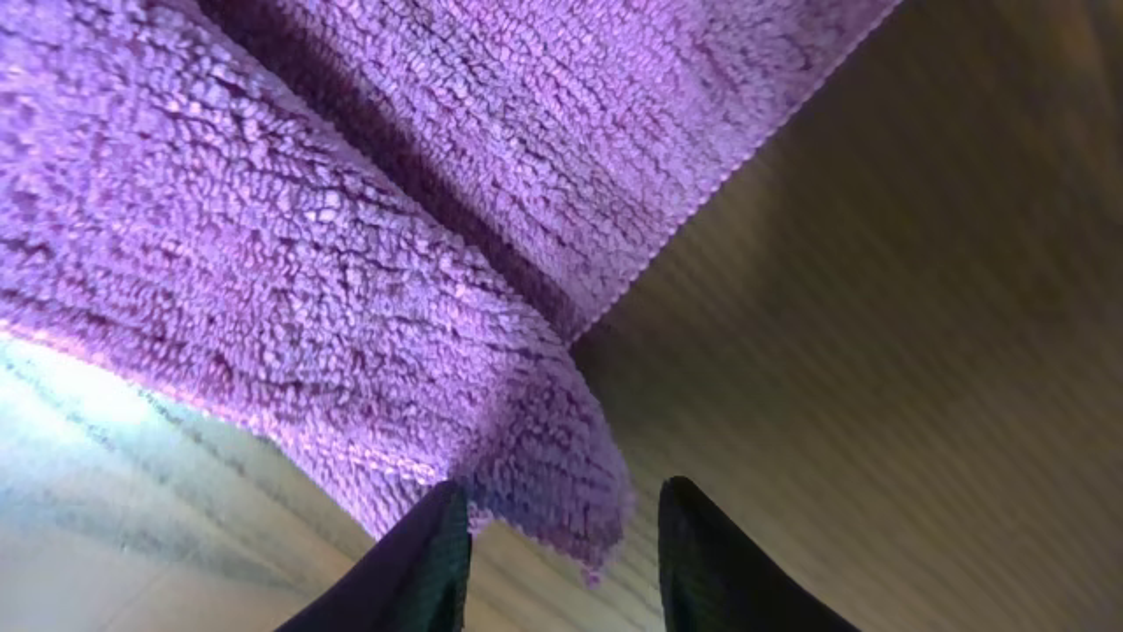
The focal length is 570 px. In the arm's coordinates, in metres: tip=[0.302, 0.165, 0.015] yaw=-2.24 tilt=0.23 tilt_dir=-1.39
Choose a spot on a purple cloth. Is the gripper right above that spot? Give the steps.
Purple cloth: pixel (341, 281)
Where the gripper would land: (544, 481)
Gap right in the image ≈ -0.034 m
Gap up in the image ≈ 0.038 m
Image right, in the arm's axes = (cos(yaw), sin(yaw)) = (cos(-2.24), sin(-2.24)) = (-0.620, -0.784)
Image up, in the arm's axes = (-sin(yaw), cos(yaw)) = (0.784, -0.620)
Move = gap right × image right + gap up × image up = -0.034 × (-0.620, -0.784) + 0.038 × (0.784, -0.620) = (0.051, 0.003) m
New position = tip + move = (0.302, 0.165) + (0.051, 0.003) = (0.353, 0.168) m
Distance to move = √(0.051² + 0.003²) = 0.051 m
Lined up (within 0.02 m)? 0.051 ≥ 0.02, so no
